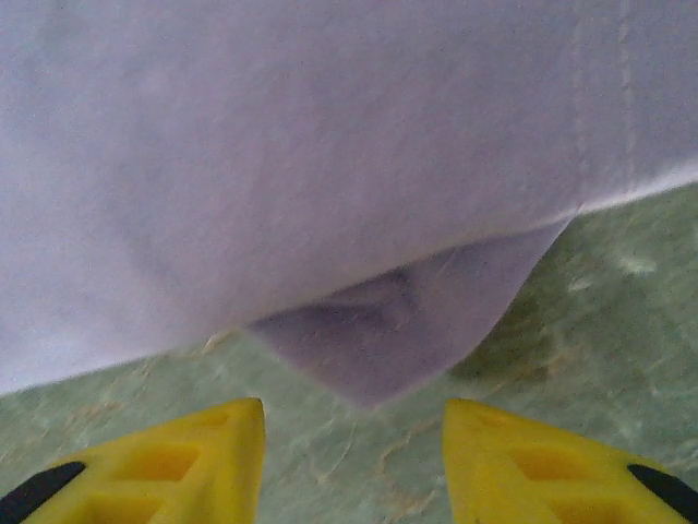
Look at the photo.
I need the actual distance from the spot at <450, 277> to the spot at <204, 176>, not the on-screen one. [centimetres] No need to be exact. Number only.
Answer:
5
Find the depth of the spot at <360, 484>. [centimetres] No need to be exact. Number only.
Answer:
12
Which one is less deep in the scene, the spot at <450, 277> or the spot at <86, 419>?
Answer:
spot at <450, 277>
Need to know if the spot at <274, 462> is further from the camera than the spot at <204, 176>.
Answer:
yes
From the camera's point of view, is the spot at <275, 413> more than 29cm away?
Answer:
no
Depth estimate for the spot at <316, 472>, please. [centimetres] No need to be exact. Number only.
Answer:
13
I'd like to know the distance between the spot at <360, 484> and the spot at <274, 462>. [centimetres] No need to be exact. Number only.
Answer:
3
